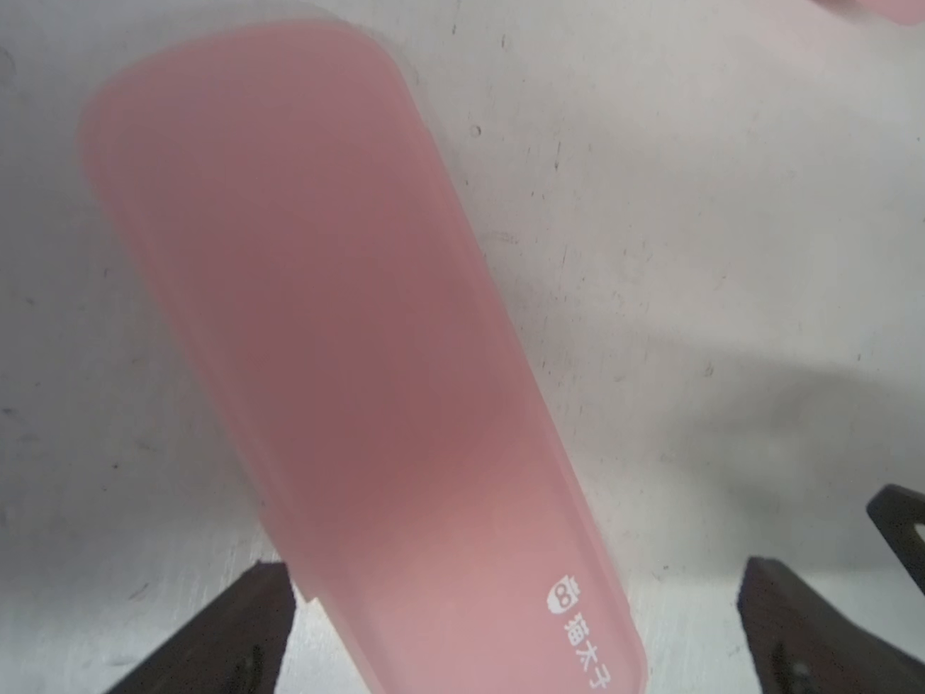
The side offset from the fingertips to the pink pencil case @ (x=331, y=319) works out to 0.044 metres left.
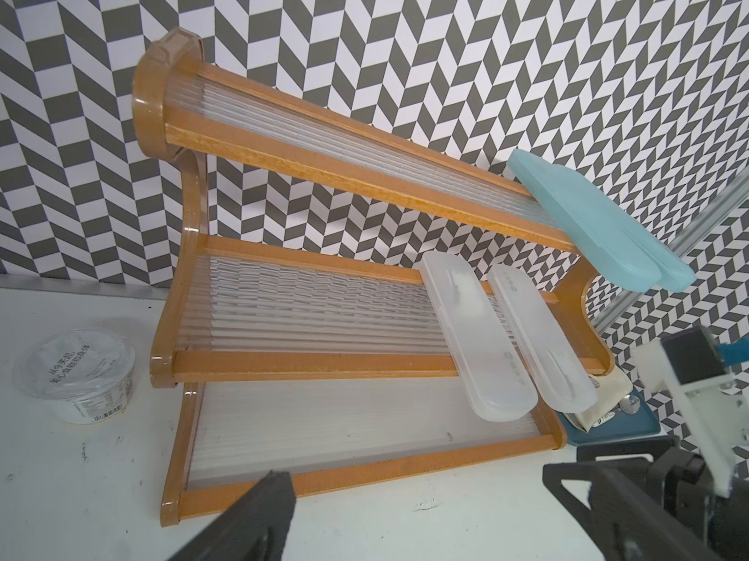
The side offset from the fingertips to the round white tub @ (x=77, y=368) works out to 0.294 metres left.
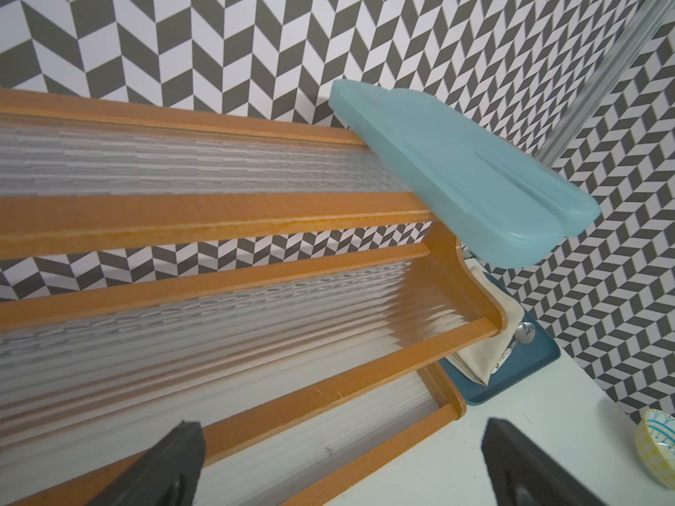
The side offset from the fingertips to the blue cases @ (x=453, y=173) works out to 0.081 metres right.
